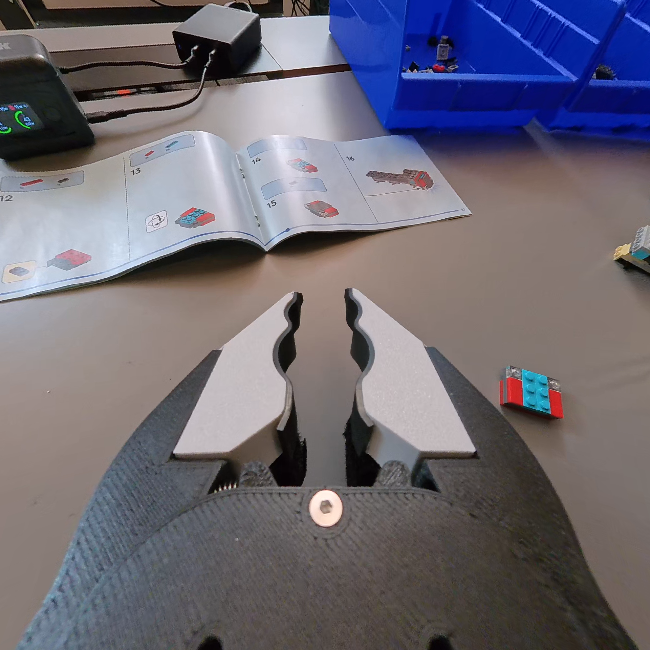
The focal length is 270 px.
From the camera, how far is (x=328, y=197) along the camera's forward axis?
0.232 m

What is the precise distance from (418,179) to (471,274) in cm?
11.7

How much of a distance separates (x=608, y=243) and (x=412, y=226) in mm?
184

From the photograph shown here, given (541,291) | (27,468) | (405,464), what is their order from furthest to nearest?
(541,291) → (27,468) → (405,464)

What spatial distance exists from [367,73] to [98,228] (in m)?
0.323

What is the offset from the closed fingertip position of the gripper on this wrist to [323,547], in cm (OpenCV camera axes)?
(-0.1, 5.3, -10.7)

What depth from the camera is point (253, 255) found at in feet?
0.680

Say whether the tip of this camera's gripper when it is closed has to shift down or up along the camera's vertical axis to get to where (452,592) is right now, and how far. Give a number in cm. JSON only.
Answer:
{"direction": "down", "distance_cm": 5.6}

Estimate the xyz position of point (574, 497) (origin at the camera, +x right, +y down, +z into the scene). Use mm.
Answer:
(139, 96, 152)

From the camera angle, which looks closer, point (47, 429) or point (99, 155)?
point (47, 429)

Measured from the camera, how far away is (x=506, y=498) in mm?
55

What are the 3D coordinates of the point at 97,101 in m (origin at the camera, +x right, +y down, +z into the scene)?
(-0.232, -0.227, 0.278)

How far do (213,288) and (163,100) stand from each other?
0.252 m

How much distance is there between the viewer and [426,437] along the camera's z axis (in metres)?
0.067

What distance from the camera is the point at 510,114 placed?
0.304 meters

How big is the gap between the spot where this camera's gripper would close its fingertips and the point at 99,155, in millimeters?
255

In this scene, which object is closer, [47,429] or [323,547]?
[323,547]

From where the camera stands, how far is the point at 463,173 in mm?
280

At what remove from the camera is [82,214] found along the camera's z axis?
0.206 metres

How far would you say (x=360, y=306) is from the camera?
119mm

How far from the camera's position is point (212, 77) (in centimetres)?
32.2

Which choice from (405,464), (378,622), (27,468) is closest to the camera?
(378,622)

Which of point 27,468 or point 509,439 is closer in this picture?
point 509,439

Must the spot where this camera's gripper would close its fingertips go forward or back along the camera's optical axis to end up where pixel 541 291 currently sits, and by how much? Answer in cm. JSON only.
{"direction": "forward", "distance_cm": 6.5}

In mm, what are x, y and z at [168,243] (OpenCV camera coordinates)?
(-106, -56, 185)

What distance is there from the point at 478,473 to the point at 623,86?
0.457 meters

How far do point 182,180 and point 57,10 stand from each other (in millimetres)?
2030
